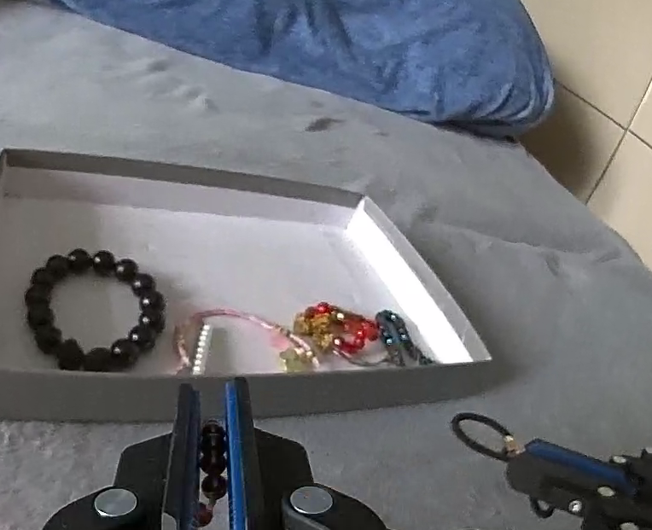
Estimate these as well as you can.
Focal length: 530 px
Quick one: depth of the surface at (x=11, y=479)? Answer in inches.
6.5 inches.
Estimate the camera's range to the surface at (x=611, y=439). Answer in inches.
14.7 inches.
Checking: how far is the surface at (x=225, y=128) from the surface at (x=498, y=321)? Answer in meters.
0.337 meters.
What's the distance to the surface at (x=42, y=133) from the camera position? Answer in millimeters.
389 millimeters.
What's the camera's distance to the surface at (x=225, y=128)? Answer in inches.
21.4 inches.
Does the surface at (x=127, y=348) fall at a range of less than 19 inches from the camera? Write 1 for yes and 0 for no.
1
